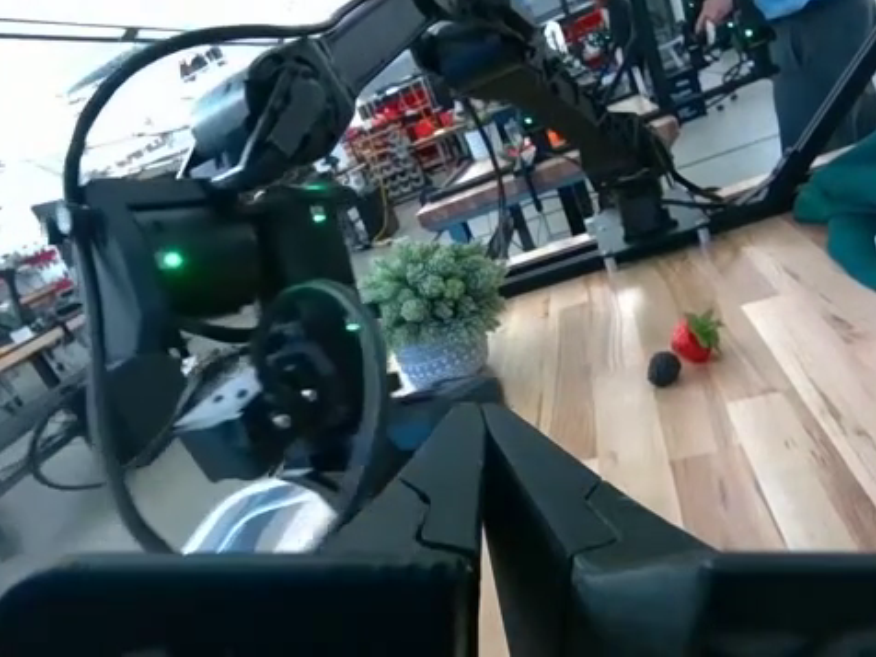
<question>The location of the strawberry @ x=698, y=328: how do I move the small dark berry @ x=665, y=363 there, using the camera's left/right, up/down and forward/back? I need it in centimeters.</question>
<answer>2.8 right, 2.6 up, 0.6 forward</answer>
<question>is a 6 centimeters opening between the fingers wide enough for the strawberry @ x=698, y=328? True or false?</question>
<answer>true</answer>
